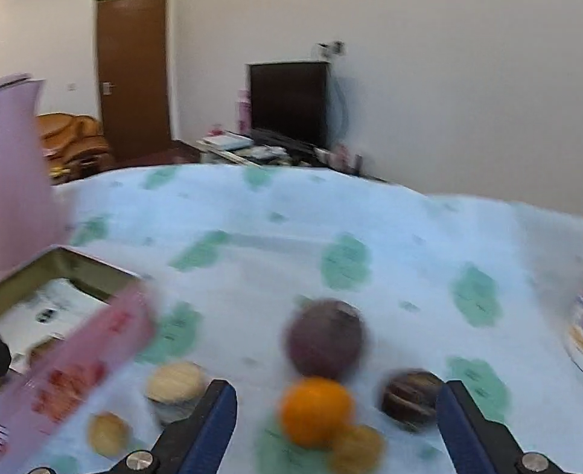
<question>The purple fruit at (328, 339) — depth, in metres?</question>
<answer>Maybe 0.198 metres.</answer>
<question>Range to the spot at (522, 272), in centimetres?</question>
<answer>Maybe 28.6 centimetres.</answer>
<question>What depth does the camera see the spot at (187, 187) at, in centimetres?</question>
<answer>I'd estimate 41.7 centimetres.</answer>
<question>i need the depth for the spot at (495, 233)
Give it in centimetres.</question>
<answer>The camera is 30.8 centimetres from the spot at (495, 233).</answer>
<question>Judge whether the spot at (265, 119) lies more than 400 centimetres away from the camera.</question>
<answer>No</answer>
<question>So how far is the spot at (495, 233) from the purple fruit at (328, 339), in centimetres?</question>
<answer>It comes to 21.0 centimetres.</answer>
